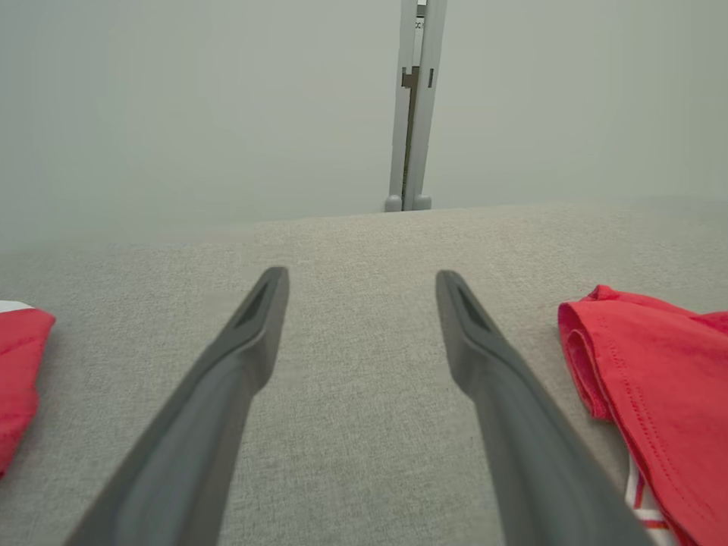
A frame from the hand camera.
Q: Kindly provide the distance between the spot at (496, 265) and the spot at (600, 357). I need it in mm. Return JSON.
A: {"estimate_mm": 127}
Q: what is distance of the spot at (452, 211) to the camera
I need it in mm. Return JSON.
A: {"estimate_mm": 474}
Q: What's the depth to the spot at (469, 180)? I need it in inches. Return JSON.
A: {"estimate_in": 34.3}
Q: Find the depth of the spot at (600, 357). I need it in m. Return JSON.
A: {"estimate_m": 0.236}
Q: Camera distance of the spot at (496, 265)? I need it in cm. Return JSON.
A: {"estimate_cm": 34.5}
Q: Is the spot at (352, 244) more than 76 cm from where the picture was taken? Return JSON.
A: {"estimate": false}
